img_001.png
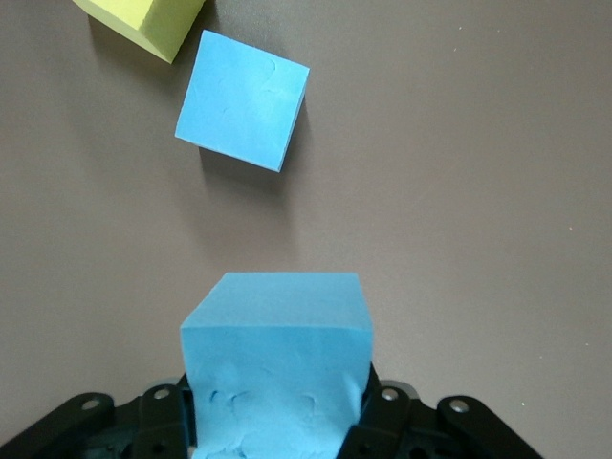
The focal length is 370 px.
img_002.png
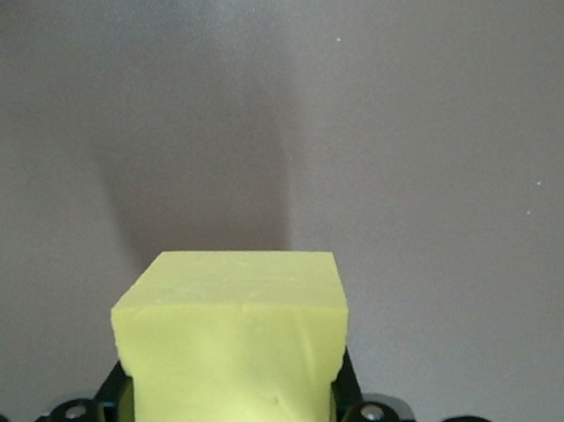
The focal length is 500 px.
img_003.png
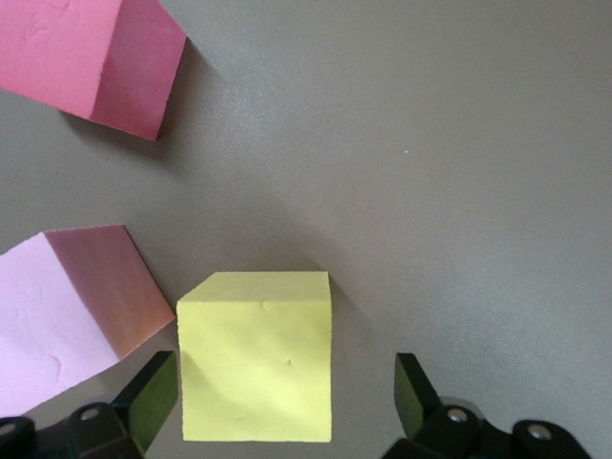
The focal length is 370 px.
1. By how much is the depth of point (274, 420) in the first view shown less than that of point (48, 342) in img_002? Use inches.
4.5 in
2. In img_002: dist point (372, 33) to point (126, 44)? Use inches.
approximately 4.3 in
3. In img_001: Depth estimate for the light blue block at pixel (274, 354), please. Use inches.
approximately 4.5 in
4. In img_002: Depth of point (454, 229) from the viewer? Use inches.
approximately 9.6 in
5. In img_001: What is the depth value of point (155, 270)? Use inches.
approximately 10.7 in
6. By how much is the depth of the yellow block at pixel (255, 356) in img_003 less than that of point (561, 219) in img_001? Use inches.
5.5 in
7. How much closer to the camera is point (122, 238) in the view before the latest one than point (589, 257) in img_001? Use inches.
2.6 in
